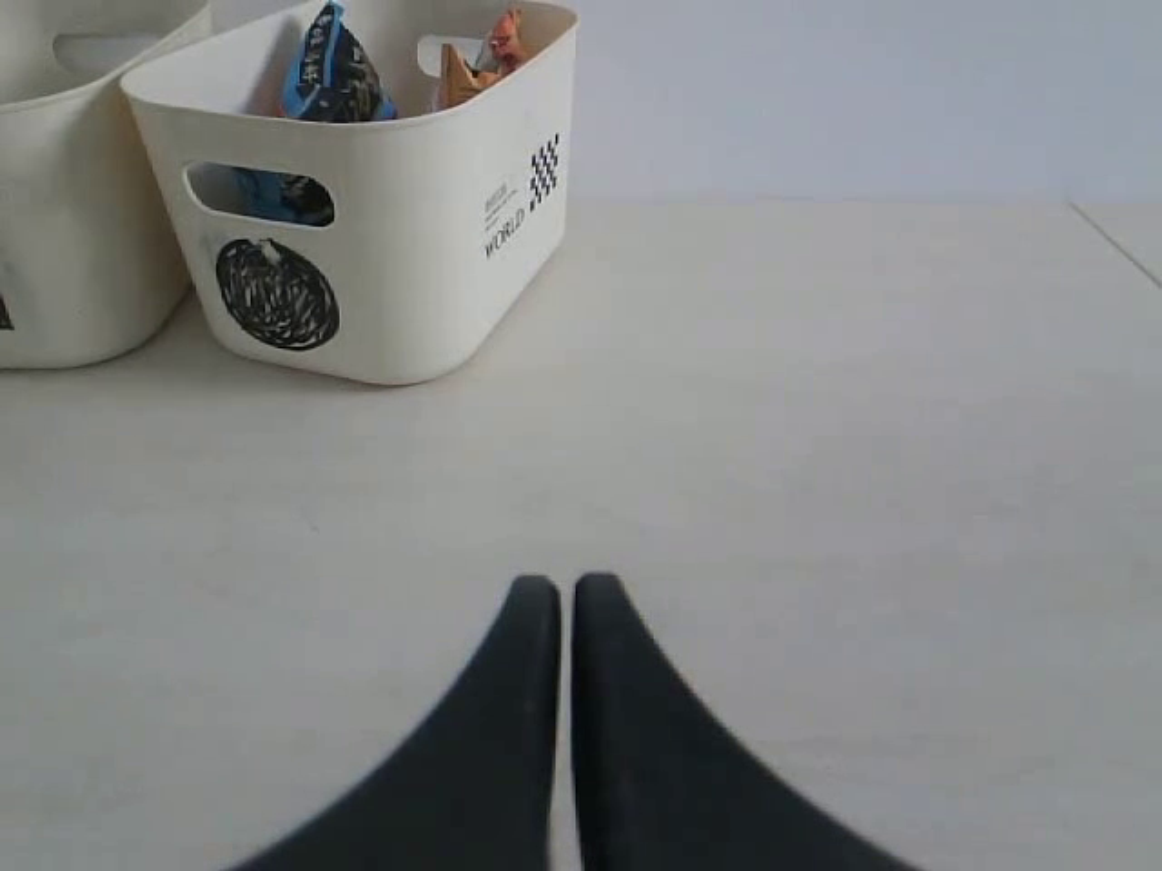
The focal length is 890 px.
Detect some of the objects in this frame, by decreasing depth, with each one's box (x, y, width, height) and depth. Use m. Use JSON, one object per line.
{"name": "blue snack bag", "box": [238, 2, 160, 225], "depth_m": 0.497}
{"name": "white plastic basket", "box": [0, 0, 211, 368], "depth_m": 0.454}
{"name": "white plastic basket", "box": [123, 0, 453, 385], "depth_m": 0.418}

